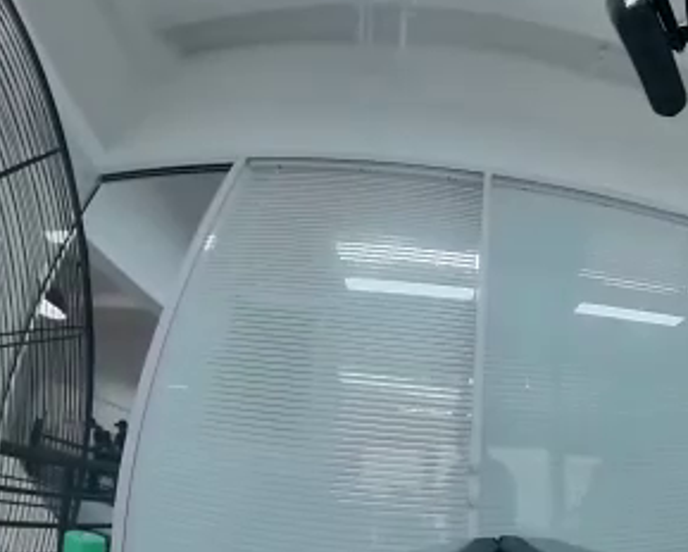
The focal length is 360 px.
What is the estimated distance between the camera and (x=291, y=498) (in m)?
0.98

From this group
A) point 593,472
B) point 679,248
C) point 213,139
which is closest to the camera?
point 593,472

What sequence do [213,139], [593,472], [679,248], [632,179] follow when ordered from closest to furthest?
[593,472]
[679,248]
[632,179]
[213,139]

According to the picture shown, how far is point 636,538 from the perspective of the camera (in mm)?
617

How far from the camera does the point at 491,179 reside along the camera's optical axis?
1484mm

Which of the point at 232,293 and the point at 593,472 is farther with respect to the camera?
the point at 232,293

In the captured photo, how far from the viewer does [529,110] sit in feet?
5.69

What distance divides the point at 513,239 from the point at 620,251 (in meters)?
0.47

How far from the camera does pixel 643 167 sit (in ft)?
4.68

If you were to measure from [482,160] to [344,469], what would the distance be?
1378mm

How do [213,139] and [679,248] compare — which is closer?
[679,248]

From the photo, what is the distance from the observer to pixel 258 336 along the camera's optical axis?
1.29 metres

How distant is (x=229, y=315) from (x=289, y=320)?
22.7 cm

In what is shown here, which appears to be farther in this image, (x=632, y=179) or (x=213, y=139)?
(x=213, y=139)

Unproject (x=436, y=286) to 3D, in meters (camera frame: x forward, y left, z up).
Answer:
(1.246, -0.315, -0.032)

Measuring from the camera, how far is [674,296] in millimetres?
1019

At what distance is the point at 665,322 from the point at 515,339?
63.5 centimetres

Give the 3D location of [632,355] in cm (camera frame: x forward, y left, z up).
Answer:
(93.5, -96.4, -24.2)

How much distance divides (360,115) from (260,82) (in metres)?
0.74

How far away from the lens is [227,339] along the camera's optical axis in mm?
1309

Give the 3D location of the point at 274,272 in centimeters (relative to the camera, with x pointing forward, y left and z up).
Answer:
(141.9, 25.1, 1.5)

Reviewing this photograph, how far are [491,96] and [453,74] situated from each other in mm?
284

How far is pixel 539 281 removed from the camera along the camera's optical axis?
116.8 cm
